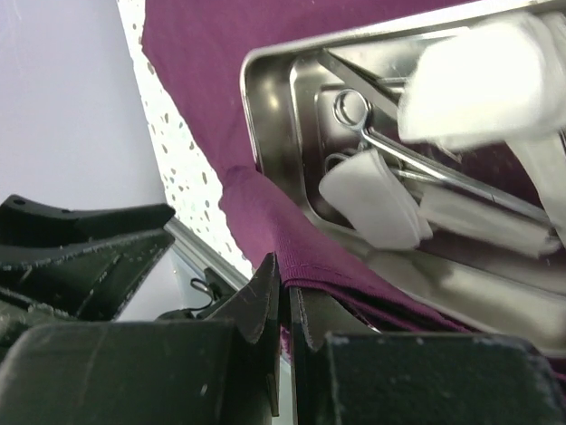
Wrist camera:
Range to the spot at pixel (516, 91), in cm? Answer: It's roughly 15.2 cm from the lens.
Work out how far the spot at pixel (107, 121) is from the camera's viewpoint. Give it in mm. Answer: About 615 mm from the camera.
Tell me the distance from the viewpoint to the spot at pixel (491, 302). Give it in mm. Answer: Approximately 219 mm.
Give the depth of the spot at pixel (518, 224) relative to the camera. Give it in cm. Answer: It's 19.3 cm away.
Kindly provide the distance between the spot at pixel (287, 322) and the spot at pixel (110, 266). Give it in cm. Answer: About 19.2 cm, straight-line.
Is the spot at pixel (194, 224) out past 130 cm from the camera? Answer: No
